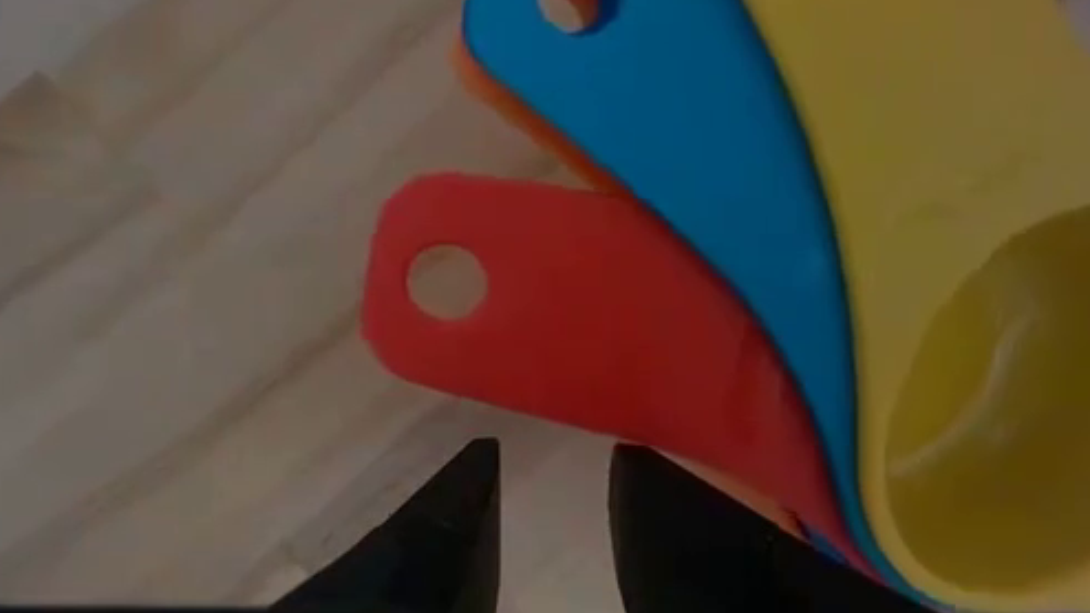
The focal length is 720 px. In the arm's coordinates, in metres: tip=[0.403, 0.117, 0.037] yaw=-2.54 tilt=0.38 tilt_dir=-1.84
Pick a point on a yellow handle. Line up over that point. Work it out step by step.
Yellow handle: at (1013, 208)
Going straight down, the gripper lands at: (487, 422)
Offset right in the image ≈ 0.050 m
Offset up in the image ≈ 0.040 m
Image right, in the arm's axes = (cos(yaw), sin(yaw)) = (cos(-2.54), sin(-2.54)) = (-0.824, -0.566)
Image up, in the arm's axes = (-sin(yaw), cos(yaw)) = (0.566, -0.824)
Move = offset right · image right + offset up · image up = 0.050 · (-0.824, -0.566) + 0.040 · (0.566, -0.824) = (-0.019, -0.061) m
Goal = tip + move = (0.403, 0.117) + (-0.019, -0.061) = (0.384, 0.056) m
Length of the move = √((-0.019)² + (-0.061)²) = 0.064 m
Lined up before the move (within 0.02 m)? 0.064 ≥ 0.02, so no
